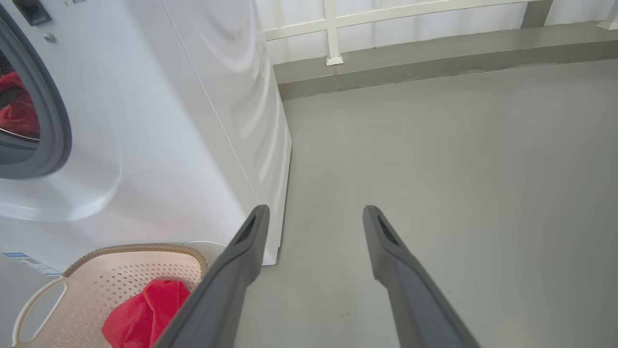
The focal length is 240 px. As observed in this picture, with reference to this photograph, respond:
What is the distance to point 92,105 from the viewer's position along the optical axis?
0.243 metres

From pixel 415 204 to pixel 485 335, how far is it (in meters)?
0.271

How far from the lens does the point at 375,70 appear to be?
3.045 feet

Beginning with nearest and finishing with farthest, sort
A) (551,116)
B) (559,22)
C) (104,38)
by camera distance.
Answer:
(104,38) < (551,116) < (559,22)

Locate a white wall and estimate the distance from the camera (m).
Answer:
[434, 26], 1.032 m

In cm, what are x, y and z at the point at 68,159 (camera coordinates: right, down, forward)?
(-31.2, -4.5, 30.1)

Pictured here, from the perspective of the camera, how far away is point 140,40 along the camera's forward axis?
0.606ft

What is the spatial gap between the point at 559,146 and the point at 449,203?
0.364 m

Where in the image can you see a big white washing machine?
[193, 120]

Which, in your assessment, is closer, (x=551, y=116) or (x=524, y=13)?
(x=551, y=116)

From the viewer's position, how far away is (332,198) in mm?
593

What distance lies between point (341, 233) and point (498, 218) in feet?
1.068

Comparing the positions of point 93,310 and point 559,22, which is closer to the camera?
point 93,310

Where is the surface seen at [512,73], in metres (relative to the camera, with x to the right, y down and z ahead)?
(0.777, -0.453, 0.856)

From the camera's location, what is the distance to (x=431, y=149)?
0.650m

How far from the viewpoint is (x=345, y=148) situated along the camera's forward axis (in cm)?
72.0

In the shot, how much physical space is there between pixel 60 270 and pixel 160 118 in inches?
21.75

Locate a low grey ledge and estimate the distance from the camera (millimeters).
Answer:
(410,65), 907 millimeters

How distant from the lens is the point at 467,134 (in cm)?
66.7

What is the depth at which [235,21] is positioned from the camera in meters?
0.381
